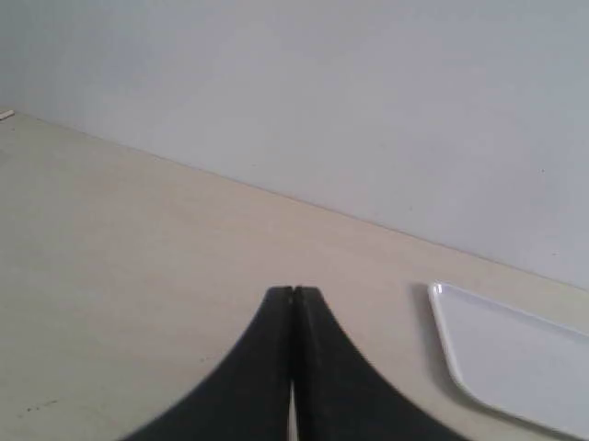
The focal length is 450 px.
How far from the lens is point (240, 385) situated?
2.72 inches

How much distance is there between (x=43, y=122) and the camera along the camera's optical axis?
666 mm

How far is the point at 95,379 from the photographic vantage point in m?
0.326

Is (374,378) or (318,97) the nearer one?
(374,378)

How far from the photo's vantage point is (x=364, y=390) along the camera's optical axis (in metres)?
0.069

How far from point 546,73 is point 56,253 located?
0.601 metres

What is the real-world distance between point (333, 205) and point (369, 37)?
0.812 ft

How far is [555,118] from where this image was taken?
60.6 centimetres

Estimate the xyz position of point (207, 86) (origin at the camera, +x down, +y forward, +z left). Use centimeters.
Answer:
(-15.6, 62.2, 11.7)

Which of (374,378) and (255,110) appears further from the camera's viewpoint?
(255,110)

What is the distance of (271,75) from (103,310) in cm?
36.8

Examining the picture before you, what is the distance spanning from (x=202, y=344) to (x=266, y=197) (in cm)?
31.5

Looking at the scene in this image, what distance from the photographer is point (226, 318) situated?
0.419 meters

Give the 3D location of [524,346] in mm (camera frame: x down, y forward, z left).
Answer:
(170, 528, -267)

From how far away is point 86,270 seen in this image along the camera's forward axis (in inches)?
16.56

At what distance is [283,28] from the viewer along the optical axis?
579 millimetres

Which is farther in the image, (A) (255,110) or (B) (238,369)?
(A) (255,110)
